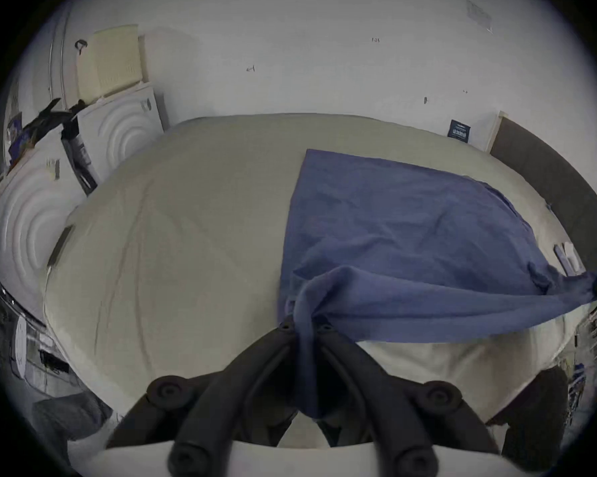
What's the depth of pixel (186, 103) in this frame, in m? 0.850 m.
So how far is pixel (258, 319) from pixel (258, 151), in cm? 41.6 cm.
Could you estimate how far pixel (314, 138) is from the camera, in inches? 20.8 in.
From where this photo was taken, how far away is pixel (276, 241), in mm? 255 mm.
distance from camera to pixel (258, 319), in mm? 189 mm.
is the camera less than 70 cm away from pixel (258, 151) Yes.
